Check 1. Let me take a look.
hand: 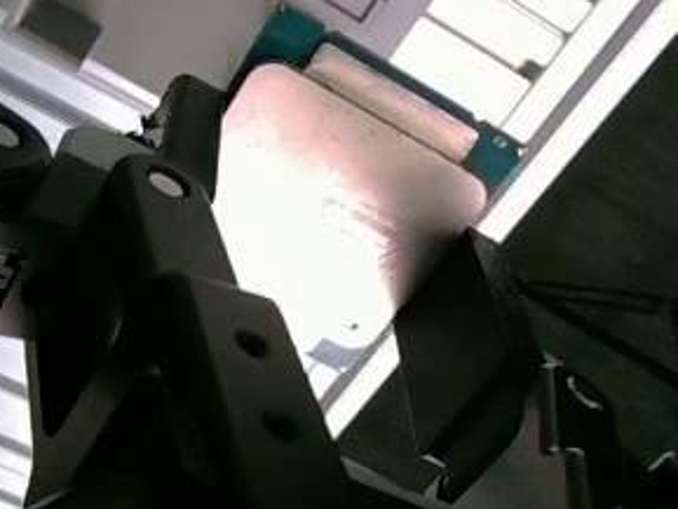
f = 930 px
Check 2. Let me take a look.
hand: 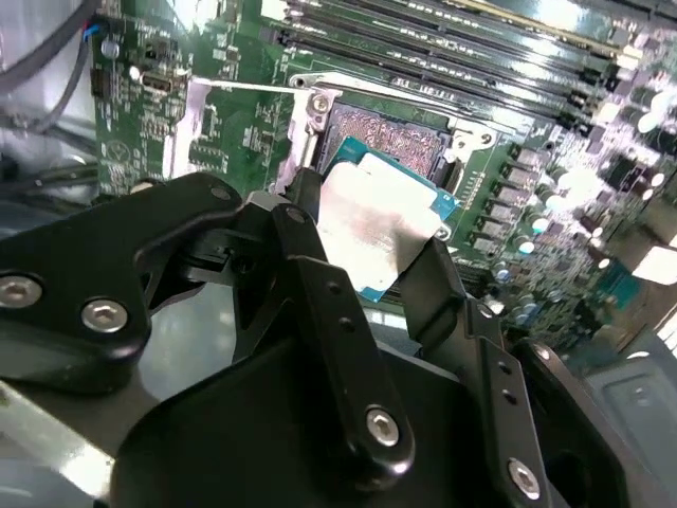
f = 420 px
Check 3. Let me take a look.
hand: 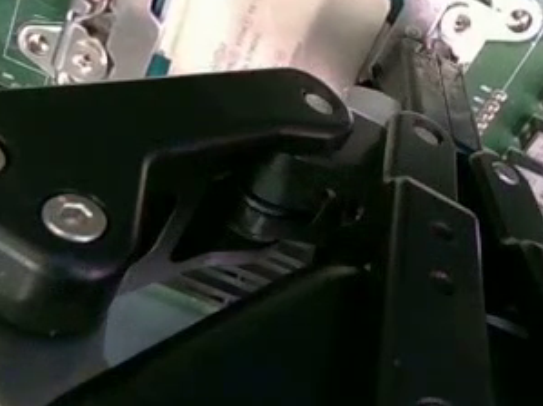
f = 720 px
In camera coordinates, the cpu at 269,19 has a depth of 0.150 m.
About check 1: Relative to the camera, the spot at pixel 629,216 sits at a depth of 1.393 m.
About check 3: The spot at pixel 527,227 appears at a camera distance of 0.110 m.
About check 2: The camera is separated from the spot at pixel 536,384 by 0.109 m.
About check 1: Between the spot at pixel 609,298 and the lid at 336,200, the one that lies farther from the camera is the spot at pixel 609,298.
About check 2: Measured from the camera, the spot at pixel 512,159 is 0.210 m away.
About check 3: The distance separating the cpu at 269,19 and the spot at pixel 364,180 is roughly 0.053 m.
